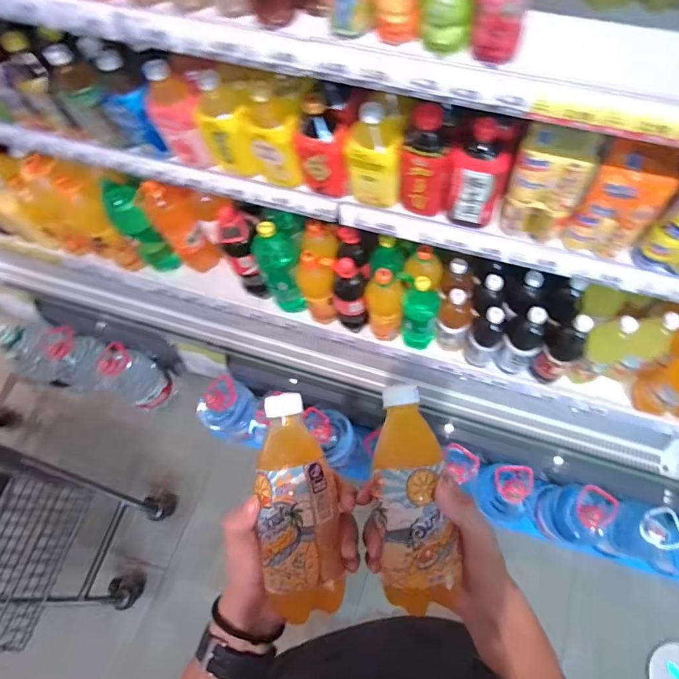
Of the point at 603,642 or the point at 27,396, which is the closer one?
the point at 603,642

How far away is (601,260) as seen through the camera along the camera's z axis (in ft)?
2.566

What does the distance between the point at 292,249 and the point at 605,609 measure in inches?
53.95

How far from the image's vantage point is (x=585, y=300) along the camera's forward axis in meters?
1.005

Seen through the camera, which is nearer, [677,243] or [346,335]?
[677,243]

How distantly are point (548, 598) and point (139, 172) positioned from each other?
1.633 meters

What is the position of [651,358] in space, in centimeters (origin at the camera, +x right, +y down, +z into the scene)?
(73.4, 4.5, 98.5)

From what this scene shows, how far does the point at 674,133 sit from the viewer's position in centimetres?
51.1

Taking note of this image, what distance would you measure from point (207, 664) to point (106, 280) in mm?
1399

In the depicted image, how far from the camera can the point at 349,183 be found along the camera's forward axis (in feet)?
2.842

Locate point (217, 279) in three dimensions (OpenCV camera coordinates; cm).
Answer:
(-35.3, -17.5, 138.7)

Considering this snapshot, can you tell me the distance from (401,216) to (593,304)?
0.515 meters

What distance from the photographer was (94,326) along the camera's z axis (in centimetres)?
161.0

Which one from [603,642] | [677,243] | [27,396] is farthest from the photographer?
[27,396]

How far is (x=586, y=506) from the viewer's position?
3.394ft

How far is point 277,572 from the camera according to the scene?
0.348 metres

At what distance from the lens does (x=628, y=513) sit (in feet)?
4.013

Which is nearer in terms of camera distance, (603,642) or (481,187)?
(481,187)

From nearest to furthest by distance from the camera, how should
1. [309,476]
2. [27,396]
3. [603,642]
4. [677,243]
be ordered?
[309,476], [677,243], [603,642], [27,396]

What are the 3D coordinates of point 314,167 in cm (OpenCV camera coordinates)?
(-4.1, -31.2, 83.8)

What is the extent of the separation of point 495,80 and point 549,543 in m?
1.322

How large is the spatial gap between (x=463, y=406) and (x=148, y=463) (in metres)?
1.134

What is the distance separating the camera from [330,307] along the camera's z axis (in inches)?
46.99
